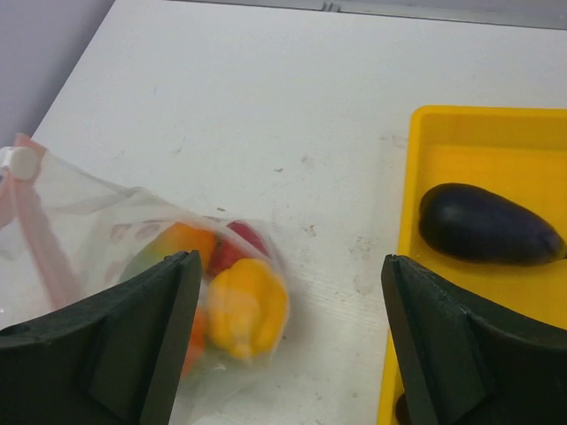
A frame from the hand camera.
> Tell which is farther away: the eggplant located at (488, 227) or point (392, 284).
The eggplant located at (488, 227).
> At what distance from the camera does point (444, 90) appear, in centimeters?
Approx. 49.4 centimeters.
> Estimate the camera's range to point (446, 70). In centimeters, please.
Approx. 50.5 centimeters.
> How far off is point (115, 329) from the eggplant located at (488, 227), in centimeters?
Approx. 35.4 centimeters.
> Tell me the distance from the camera to point (279, 241). In centimeters, please.
Approx. 47.4 centimeters.
> What's farther from the viewpoint: point (338, 89) or point (115, 329)?
Point (338, 89).
